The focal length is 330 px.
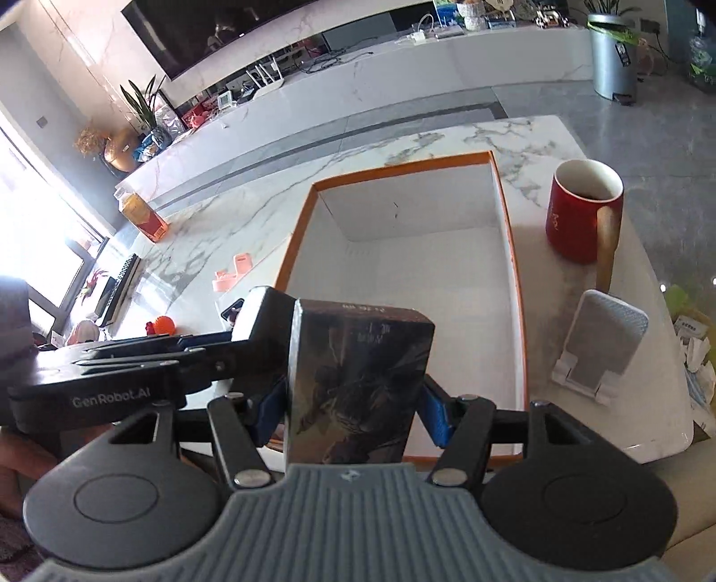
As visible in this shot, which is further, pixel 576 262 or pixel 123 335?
pixel 123 335

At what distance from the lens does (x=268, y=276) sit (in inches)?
17.36

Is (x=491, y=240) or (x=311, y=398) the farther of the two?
(x=491, y=240)

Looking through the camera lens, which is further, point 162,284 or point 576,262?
point 162,284

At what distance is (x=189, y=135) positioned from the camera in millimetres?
1979

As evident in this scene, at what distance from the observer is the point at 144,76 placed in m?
1.729

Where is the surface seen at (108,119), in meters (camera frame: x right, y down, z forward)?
(-2.215, -1.635, 2.059)

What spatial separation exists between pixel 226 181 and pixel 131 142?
4.252 ft

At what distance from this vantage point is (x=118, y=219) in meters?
2.706

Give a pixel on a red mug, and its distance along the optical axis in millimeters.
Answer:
(582, 211), 271 millimeters

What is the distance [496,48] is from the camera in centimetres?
121.9

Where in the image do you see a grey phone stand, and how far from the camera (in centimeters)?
(600,349), 23.1 centimeters

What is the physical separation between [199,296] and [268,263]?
217mm

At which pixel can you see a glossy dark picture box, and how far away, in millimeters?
(358, 381), 106 millimeters

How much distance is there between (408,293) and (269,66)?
2.085 meters

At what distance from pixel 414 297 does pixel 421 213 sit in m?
0.111

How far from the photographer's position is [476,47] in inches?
48.86

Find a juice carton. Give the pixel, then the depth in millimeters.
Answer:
[143, 215], 758 millimeters

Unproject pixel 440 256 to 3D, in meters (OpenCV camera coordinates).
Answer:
(0.111, -0.056, 0.416)

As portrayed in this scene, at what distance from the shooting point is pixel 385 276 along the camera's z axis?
432 millimetres

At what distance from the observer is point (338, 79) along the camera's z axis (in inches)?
61.06

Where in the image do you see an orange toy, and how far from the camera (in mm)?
(164, 325), 528 mm
